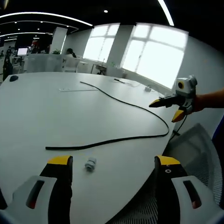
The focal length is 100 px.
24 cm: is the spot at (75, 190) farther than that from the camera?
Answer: No
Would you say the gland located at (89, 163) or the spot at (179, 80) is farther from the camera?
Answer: The spot at (179, 80)
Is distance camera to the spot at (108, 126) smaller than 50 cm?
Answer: Yes
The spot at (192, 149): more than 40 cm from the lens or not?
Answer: No
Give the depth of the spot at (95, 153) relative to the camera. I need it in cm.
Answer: 24 cm
